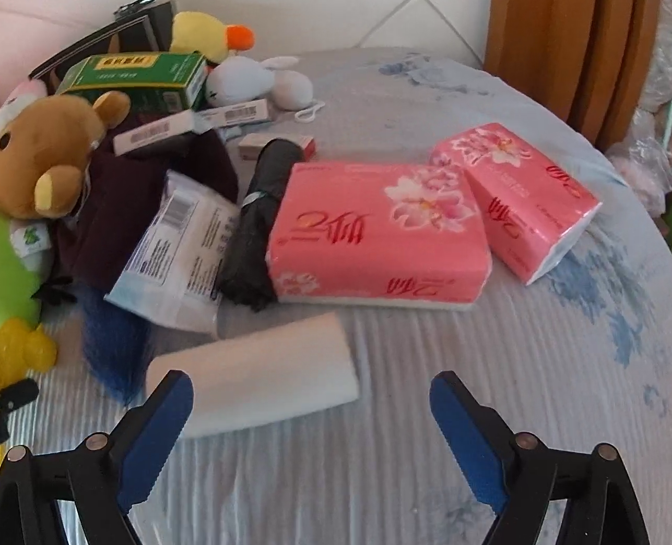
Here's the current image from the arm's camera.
more remote of the spot at pixel column 387, row 177 and the spot at pixel column 154, row 158 = The spot at pixel column 154, row 158
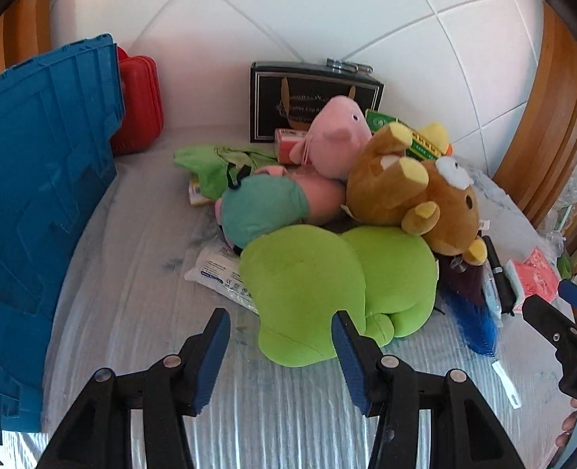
more remote of the spot at pixel column 182, row 197 and the spot at pixel column 280, row 355 = The spot at pixel column 182, row 197
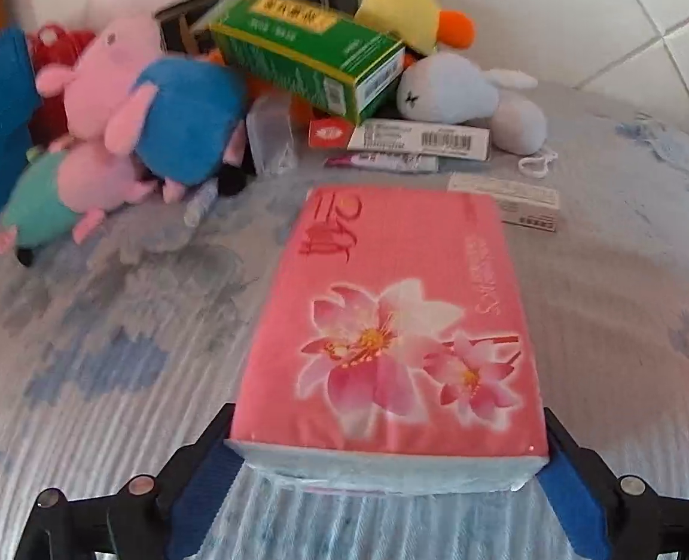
more remote of the spot at pixel column 320, row 364 and the spot at pixel column 384, row 197 = The spot at pixel column 384, row 197
